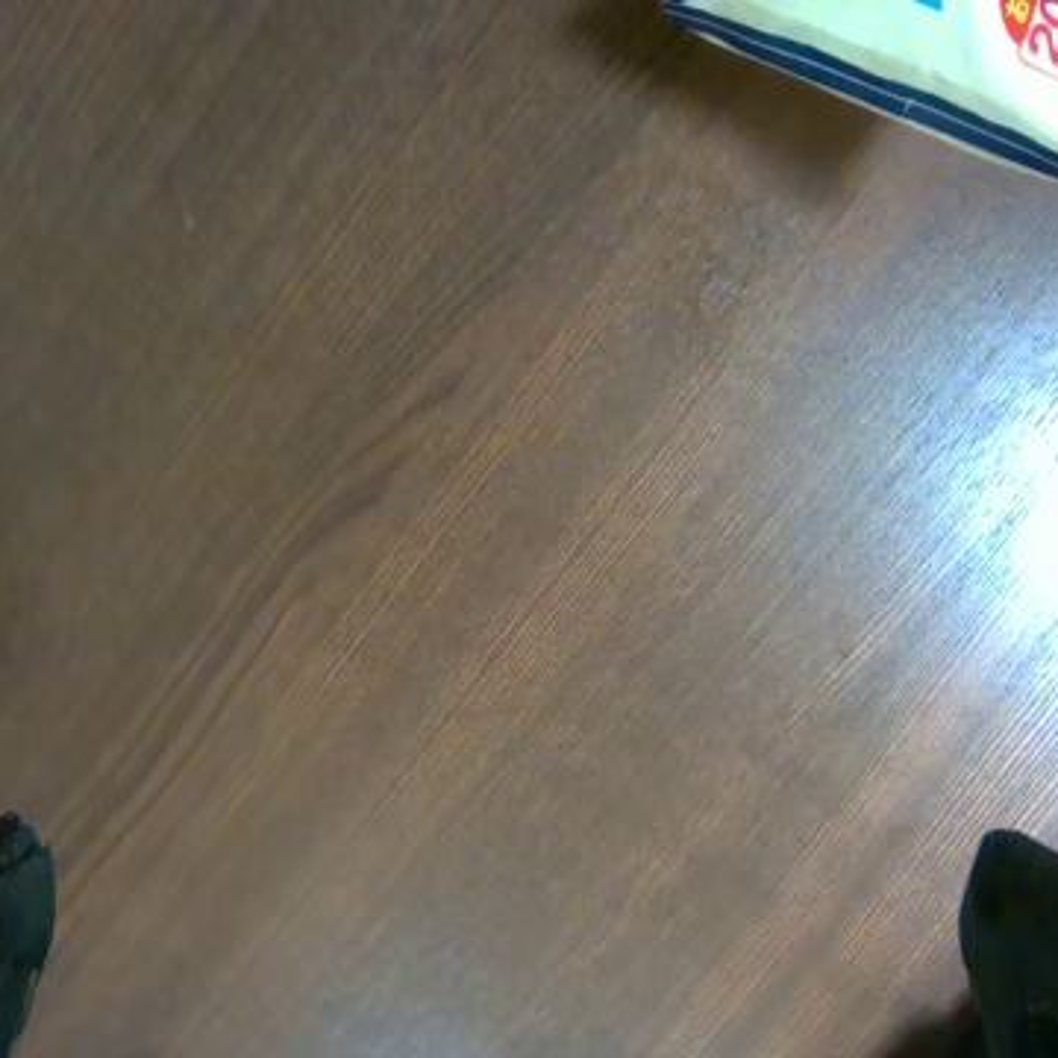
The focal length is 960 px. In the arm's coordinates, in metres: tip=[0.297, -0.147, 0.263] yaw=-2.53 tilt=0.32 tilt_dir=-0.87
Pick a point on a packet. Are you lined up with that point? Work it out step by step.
Packet: at (977, 69)
Spot straight below the gripper: (526, 540)
Gap right in the picture ≈ 0.129 m
Gap up in the picture ≈ 0.148 m
Picture right, in the arm's axes = (cos(yaw), sin(yaw)) = (cos(-2.53), sin(-2.53)) = (-0.819, -0.574)
Picture up, in the arm's axes = (-sin(yaw), cos(yaw)) = (0.574, -0.819)
Move = gap right × picture right + gap up × picture up = 0.129 × (-0.819, -0.574) + 0.148 × (0.574, -0.819) = (-0.021, -0.195) m
Goal = tip + move = (0.297, -0.147) + (-0.021, -0.195) = (0.276, -0.342) m
Length of the move = √((-0.021)² + (-0.195)²) = 0.196 m
Lined up (within 0.02 m)? 0.196 ≥ 0.02, so no
